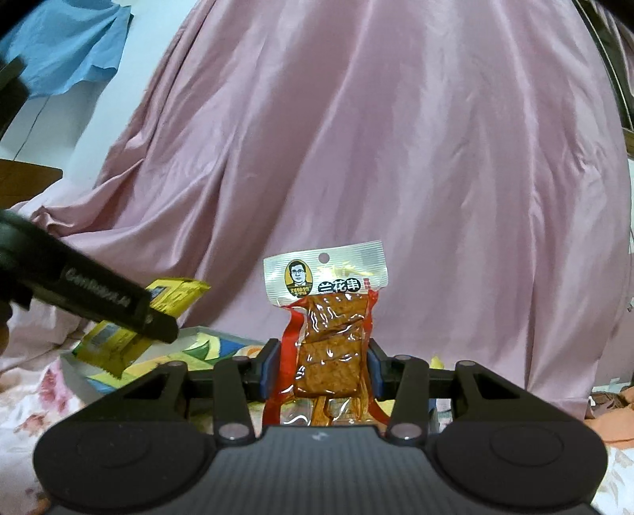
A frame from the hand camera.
How long would a straight line from point (381, 123) to point (504, 253) be? (Unit: cm) Tell me briefly.
Answer: Approximately 29.4 cm.
Let me know the depth of point (381, 123). (Unit: cm) Tell me briefly.
Answer: Point (381, 123) sits about 43.1 cm away.
Tell me the distance between point (459, 472) and point (262, 321). (Unit: cm) Tell me briefly.
Answer: 49.1 cm or so.
